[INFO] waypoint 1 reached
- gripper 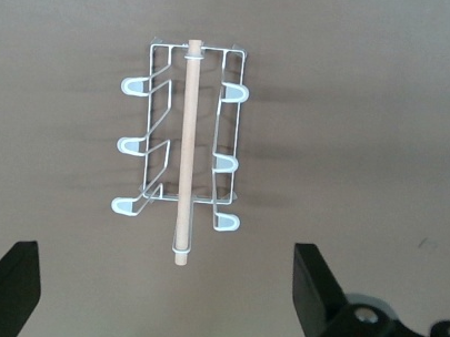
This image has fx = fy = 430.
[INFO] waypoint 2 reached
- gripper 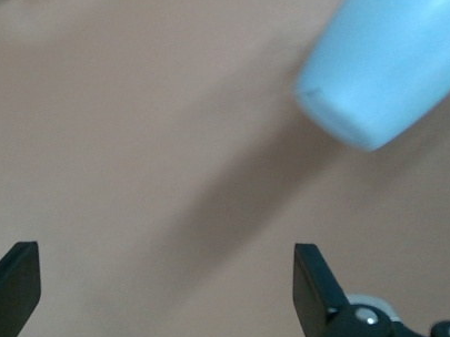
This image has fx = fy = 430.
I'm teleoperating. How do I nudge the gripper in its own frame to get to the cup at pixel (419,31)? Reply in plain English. Should be 11.1 centimeters right, 9.3 centimeters up and 3.4 centimeters forward.
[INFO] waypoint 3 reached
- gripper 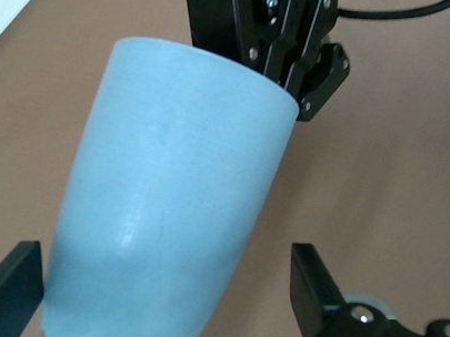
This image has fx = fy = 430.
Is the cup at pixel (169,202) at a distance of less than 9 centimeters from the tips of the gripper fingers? Yes
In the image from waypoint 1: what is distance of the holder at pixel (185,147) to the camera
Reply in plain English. 45.5 centimeters.
